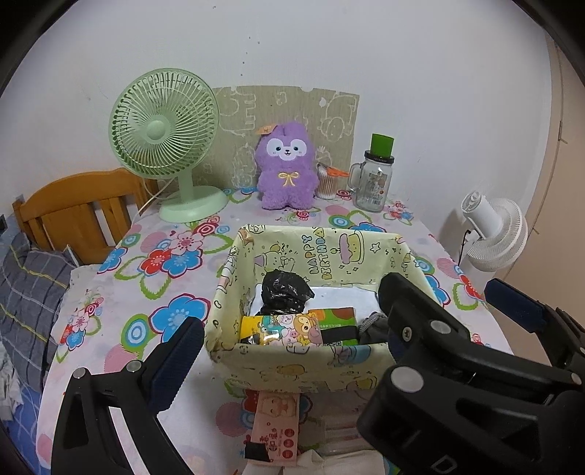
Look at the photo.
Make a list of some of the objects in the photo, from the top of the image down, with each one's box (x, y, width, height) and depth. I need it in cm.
1. green electric fan: [110, 68, 118, 155]; 27.5 cm
2. purple plush toy: [255, 122, 63, 88]; 45.7 cm
3. glass mason jar: [348, 151, 47, 61]; 47.7 cm
4. cotton swab container: [315, 163, 34, 37]; 51.6 cm
5. yellow cartoon package: [205, 225, 232, 168]; 13.2 cm
6. black plastic bag: [257, 270, 57, 45]; 23.1 cm
7. green box: [306, 307, 53, 39]; 23.3 cm
8. pink box: [245, 391, 55, 75]; 14.0 cm

